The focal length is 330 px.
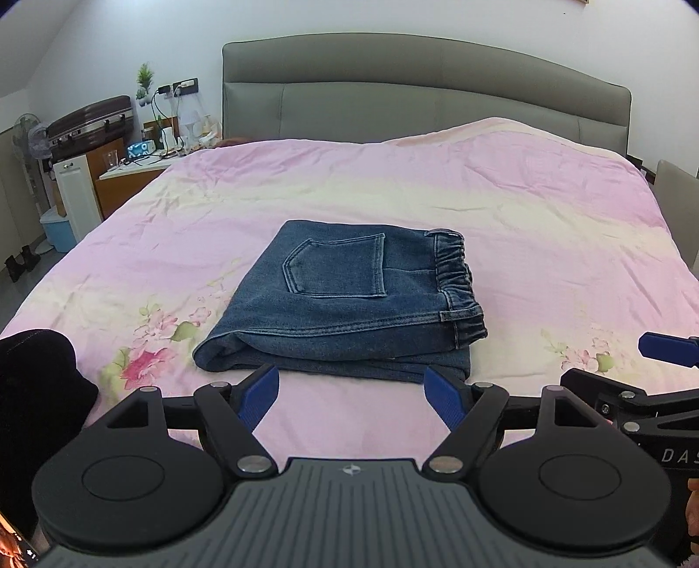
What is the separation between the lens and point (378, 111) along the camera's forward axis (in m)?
1.24

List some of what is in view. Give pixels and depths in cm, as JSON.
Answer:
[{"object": "pink floral bed cover", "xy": [524, 227], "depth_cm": 67.5}, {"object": "folded pants", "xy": [349, 306], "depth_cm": 36.3}, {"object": "grey headboard", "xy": [414, 96], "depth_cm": 119.2}, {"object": "cluttered nightstand", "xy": [131, 170], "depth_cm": 137.6}]

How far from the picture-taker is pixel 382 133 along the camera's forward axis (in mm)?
1258

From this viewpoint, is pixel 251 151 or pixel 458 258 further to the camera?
pixel 251 151

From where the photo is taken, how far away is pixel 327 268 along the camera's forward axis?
1.441 feet

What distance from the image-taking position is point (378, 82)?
3.980ft

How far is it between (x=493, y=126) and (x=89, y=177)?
7.231 feet

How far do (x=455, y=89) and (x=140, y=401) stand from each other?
145.6cm

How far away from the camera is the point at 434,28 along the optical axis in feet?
3.70

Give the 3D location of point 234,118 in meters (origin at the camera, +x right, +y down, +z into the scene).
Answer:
(-0.620, -0.850, 1.398)

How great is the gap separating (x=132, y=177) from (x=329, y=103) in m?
1.12

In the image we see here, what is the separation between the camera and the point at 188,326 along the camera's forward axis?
412 mm

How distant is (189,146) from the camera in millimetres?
1530

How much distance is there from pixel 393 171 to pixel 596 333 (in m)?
0.69

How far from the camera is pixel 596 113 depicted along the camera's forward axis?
1.01 m

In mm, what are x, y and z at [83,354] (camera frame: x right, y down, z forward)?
(-406, 98, 349)

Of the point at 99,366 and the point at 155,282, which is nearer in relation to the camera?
the point at 99,366

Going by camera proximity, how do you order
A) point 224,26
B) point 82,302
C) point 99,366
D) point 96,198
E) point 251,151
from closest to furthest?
point 99,366 < point 82,302 < point 251,151 < point 224,26 < point 96,198
